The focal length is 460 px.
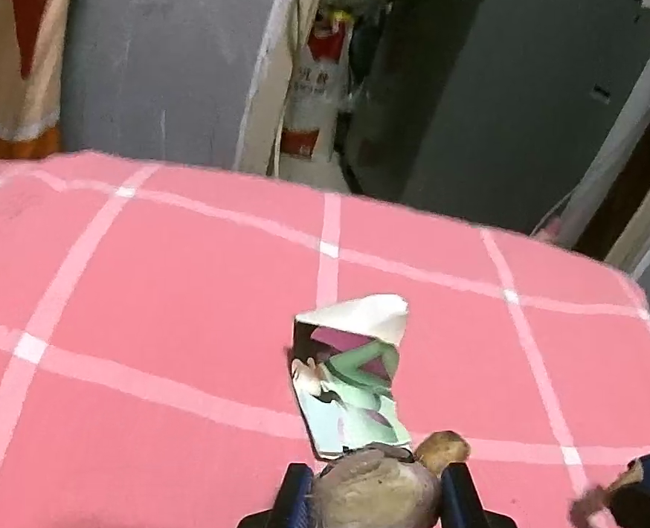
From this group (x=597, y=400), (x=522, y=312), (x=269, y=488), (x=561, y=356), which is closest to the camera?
(x=269, y=488)

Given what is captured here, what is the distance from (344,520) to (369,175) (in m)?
1.198

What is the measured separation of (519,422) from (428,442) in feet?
0.177

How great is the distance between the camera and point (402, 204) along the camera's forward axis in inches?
41.74

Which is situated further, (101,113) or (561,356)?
(101,113)

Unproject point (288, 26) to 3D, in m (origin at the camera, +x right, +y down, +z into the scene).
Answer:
(-0.049, -0.285, 0.489)

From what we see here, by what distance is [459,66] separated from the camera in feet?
2.816

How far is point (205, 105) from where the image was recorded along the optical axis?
0.528m

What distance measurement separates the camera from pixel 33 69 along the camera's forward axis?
1.000 feet

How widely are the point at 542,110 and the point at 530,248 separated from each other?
81.6 cm

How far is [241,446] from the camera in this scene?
131mm

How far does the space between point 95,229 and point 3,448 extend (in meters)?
0.103

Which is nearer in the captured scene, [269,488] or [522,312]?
[269,488]

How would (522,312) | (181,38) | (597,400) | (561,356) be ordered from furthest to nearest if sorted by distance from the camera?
(181,38) → (522,312) → (561,356) → (597,400)

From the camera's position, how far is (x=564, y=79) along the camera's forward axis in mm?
891

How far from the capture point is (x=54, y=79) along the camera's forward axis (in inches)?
13.20

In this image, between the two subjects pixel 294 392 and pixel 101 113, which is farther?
pixel 101 113

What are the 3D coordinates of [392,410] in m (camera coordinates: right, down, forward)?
(0.024, 0.053, 0.158)

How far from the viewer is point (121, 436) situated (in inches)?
4.67

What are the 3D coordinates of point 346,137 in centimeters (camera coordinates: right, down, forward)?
(6.5, -42.0, 147.4)

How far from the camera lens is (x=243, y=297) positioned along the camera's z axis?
182 mm

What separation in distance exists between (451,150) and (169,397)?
956 mm

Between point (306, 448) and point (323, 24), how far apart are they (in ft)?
4.732
